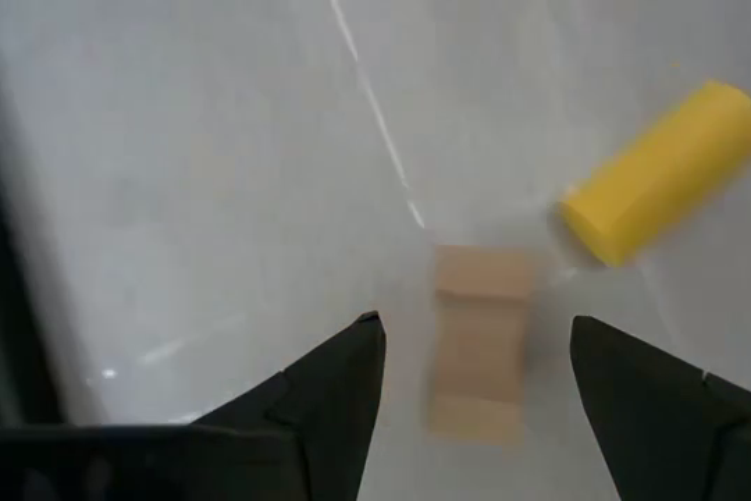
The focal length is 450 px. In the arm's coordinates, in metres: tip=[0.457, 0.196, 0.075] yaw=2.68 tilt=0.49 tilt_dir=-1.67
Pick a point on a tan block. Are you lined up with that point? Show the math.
Tan block: at (479, 338)
Where the gripper would land: (492, 326)
Gap right in the image ~ -0.004 m
Gap up in the image ~ -0.004 m
Image right, in the arm's axes = (cos(yaw), sin(yaw)) = (cos(2.68), sin(2.68)) = (-0.895, 0.445)
Image up, in the arm's axes = (-sin(yaw), cos(yaw)) = (-0.445, -0.895)
Move = gap right * image right + gap up * image up = -0.004 * (-0.895, 0.445) + (-0.004) * (-0.445, -0.895) = (0.005, 0.002) m
New position = tip + move = (0.457, 0.196) + (0.005, 0.002) = (0.462, 0.198) m
Length of the move = sqrt(0.005**2 + 0.002**2) = 0.005 m
Lined up (within 0.02 m)? 0.005 < 0.02, so yes
